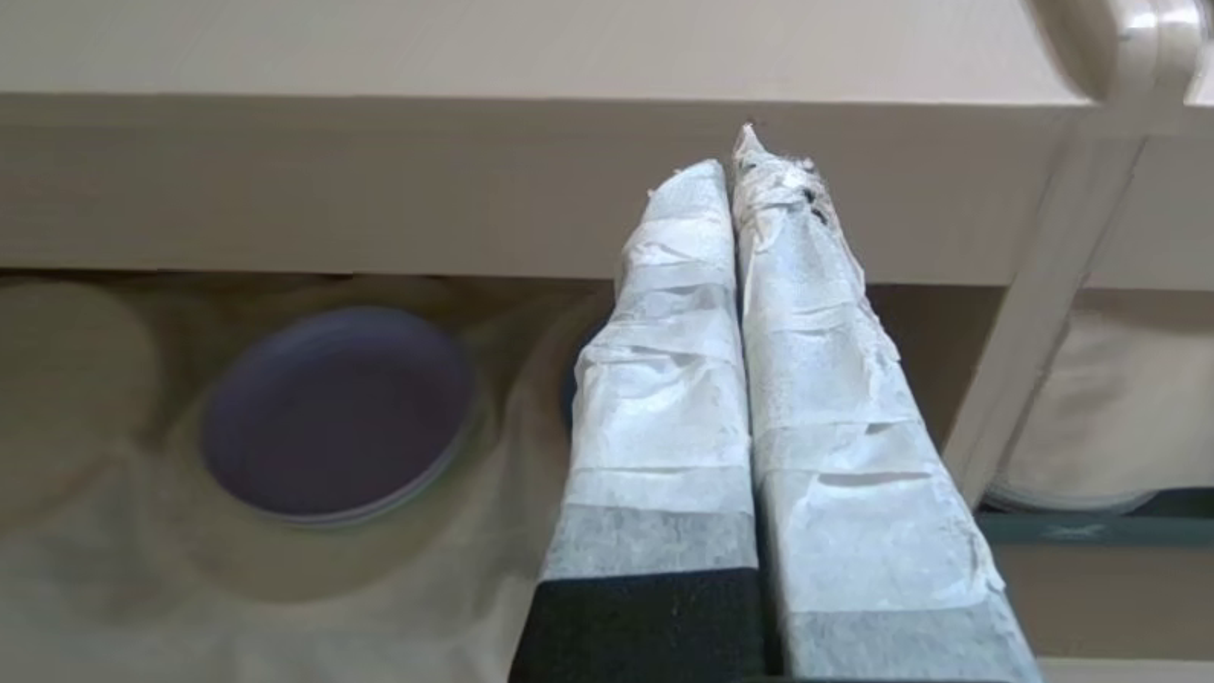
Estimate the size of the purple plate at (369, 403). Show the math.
Real size: about 19.1 cm
Edges: (209, 473), (467, 362)
Size in the image = sqrt((467 - 209)^2 + (473 - 362)^2) = 281 px
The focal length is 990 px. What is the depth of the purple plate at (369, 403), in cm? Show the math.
Depth = focal length * real size / size in the image = 990 * 19.1 / 281 = 67.3 cm
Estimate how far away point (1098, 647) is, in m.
0.677
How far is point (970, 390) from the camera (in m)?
0.465
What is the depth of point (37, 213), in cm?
38.0
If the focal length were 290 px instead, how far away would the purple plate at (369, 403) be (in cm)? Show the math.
Depth = focal length * real size / size in the image = 290 * 19.1 / 281 = 19.7 cm
